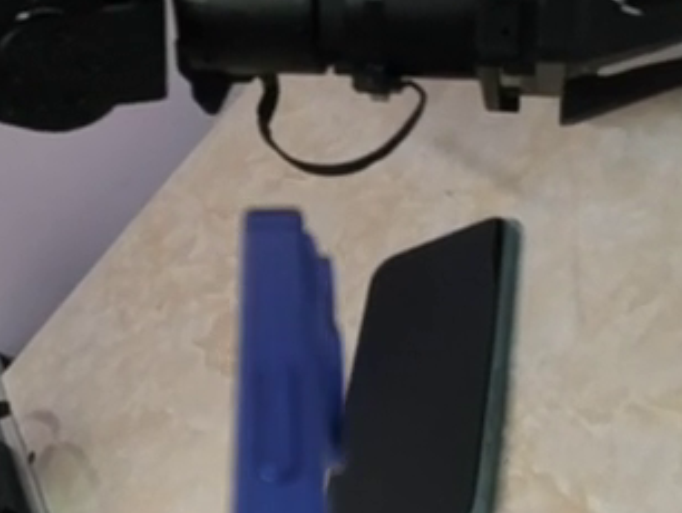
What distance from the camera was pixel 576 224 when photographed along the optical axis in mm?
438

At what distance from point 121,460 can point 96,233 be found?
250 millimetres

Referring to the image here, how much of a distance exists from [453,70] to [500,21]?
3.8 centimetres

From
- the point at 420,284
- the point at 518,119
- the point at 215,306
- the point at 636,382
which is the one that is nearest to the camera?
the point at 636,382

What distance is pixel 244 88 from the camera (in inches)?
29.26

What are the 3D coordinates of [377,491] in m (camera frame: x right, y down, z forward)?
(0.014, 0.085, 0.405)

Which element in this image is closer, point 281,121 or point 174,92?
point 281,121

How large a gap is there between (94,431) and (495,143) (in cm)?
26.1

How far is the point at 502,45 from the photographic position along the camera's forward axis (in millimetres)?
344

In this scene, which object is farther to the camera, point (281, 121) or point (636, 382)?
point (281, 121)

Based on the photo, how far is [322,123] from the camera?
2.057ft

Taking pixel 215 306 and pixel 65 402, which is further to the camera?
pixel 65 402

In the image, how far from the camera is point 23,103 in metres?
0.374

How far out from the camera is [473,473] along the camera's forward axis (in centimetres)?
38.1

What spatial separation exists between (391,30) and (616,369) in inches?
5.36

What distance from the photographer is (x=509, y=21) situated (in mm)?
342

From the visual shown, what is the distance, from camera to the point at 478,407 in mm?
400

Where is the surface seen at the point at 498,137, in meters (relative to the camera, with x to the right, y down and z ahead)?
(0.070, -0.053, 0.507)

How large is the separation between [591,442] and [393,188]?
20.4 cm

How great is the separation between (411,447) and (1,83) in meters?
0.193

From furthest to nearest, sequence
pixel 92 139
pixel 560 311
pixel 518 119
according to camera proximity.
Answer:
1. pixel 92 139
2. pixel 518 119
3. pixel 560 311

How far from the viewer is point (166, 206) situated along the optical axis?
0.698 meters

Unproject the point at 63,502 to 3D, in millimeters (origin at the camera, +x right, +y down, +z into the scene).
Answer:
(-143, 128, 570)
